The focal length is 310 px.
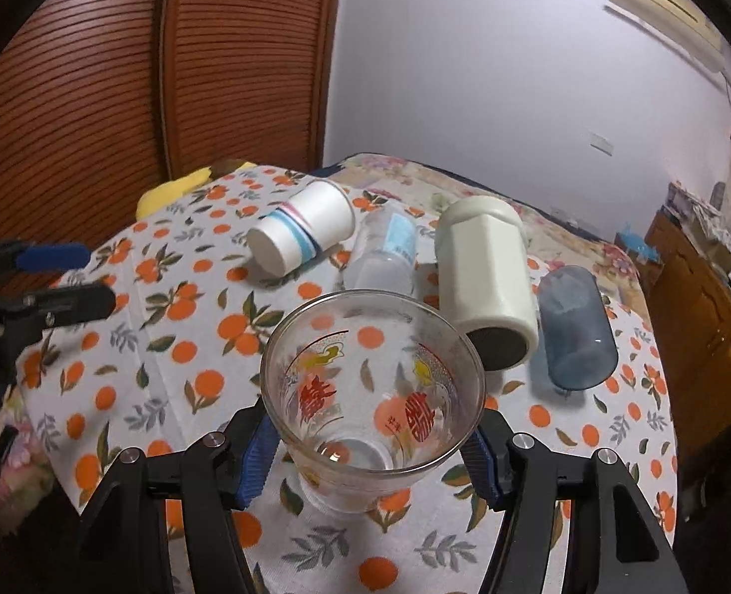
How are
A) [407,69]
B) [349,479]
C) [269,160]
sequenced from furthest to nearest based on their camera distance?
[407,69] → [269,160] → [349,479]

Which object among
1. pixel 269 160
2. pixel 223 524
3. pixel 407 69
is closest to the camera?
pixel 223 524

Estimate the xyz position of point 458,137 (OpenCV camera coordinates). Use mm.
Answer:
(632, -1080, 1813)

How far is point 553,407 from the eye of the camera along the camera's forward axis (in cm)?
20.1

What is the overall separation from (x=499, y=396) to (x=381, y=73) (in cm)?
222.9

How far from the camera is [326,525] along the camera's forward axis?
5.16 inches

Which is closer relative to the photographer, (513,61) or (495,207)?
(495,207)

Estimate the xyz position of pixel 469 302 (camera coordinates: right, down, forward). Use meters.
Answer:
(0.066, 0.003, 0.188)

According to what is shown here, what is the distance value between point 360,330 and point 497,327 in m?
0.105

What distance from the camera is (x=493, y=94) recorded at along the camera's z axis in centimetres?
151.7

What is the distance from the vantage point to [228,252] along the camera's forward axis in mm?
286

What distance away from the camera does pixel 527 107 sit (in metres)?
1.468

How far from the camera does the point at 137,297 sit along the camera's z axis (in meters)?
0.225

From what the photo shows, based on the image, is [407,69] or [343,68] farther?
[343,68]

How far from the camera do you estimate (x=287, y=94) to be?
36.53 inches

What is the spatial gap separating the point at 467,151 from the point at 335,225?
1970mm

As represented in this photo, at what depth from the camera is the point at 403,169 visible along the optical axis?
122.3 cm

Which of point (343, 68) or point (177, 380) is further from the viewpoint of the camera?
point (343, 68)

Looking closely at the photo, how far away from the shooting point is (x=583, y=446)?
174 mm

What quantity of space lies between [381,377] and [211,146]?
0.912m

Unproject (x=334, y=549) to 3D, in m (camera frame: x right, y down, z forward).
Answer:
(-0.017, 0.134, 0.121)

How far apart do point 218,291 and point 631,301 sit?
1.187 meters

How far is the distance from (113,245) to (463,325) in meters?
0.381
